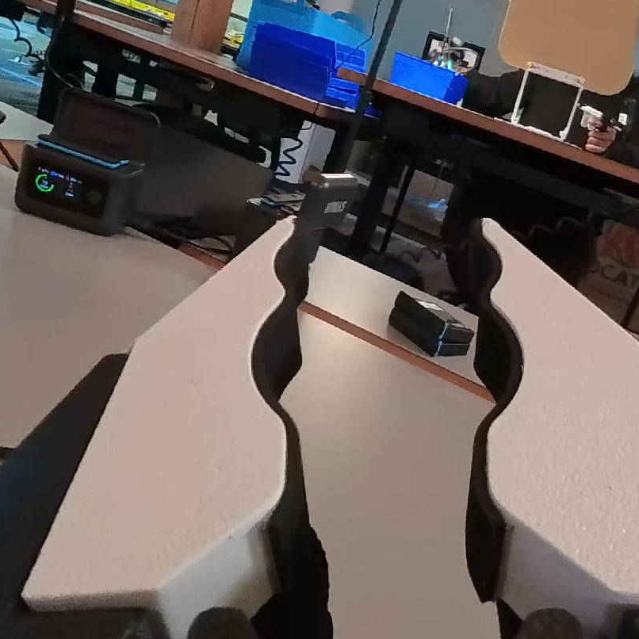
| depth diff point (425, 340) - point (184, 324) | 36.7 centimetres |
| depth separation point (36, 589) to point (409, 82) | 185.9 centimetres |
| range point (409, 82) to point (165, 624) | 204.2 centimetres |
